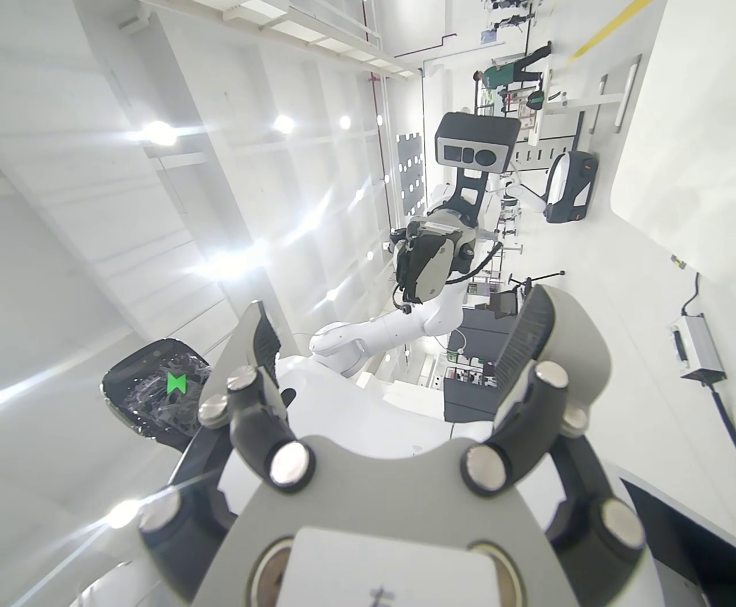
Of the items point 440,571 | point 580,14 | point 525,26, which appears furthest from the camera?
point 525,26

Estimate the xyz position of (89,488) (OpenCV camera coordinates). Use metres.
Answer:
(-3.105, 2.113, 2.614)

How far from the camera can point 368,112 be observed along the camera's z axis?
6.042 meters

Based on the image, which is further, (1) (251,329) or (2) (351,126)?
(2) (351,126)

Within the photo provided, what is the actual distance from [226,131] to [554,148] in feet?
13.071

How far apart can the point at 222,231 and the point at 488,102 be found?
5.611 metres

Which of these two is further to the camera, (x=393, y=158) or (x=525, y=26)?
(x=393, y=158)

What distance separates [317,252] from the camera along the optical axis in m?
5.001

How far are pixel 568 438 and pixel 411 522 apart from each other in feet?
0.180

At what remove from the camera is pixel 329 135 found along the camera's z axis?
16.293 feet

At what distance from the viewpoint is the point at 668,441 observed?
1.290 meters

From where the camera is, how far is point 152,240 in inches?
108.15

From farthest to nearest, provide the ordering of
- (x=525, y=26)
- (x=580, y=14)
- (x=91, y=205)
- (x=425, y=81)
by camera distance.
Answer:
(x=425, y=81) → (x=525, y=26) → (x=580, y=14) → (x=91, y=205)

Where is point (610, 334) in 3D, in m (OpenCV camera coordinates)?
(1.640, 0.378, 1.903)

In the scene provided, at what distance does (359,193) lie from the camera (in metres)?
6.042

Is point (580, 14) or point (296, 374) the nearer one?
point (296, 374)

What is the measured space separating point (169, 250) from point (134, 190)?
0.662 m

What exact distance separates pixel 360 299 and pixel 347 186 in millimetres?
2714

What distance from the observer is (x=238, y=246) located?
11.777ft

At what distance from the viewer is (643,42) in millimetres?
1678

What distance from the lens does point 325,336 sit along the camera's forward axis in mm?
614

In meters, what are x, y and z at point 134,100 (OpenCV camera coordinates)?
(-2.597, -1.862, 2.598)

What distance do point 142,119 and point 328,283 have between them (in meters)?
3.488
